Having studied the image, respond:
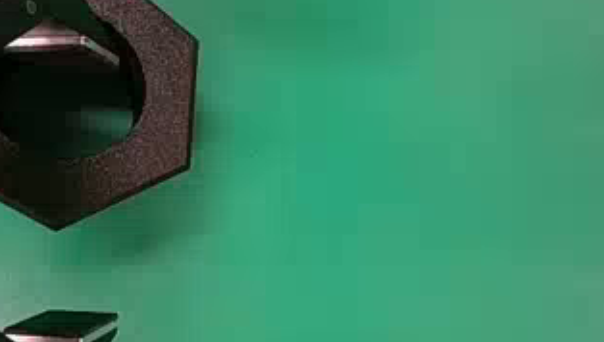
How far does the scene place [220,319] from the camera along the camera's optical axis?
293 millimetres

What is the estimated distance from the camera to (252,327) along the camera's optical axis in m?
0.298

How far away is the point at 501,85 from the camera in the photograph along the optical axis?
361 mm

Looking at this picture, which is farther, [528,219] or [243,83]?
[528,219]

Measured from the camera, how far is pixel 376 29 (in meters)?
0.335

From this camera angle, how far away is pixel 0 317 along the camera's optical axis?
0.846ft

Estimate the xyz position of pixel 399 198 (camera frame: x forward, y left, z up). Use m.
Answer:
(0.333, -0.078, -0.023)

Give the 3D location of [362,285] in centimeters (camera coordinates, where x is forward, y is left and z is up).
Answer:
(32.1, -4.7, -9.0)

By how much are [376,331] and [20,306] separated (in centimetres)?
25.0

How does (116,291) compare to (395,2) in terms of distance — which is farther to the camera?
(395,2)

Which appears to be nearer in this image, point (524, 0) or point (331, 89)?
point (331, 89)

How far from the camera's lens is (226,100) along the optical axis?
0.303m

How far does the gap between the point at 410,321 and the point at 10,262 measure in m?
0.289

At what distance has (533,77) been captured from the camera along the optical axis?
0.370 meters

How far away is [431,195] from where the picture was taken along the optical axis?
34.0 centimetres

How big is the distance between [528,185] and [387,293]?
0.161 m

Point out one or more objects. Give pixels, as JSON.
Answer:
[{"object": "nut", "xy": [164, 102]}]

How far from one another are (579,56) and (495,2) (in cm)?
10.0
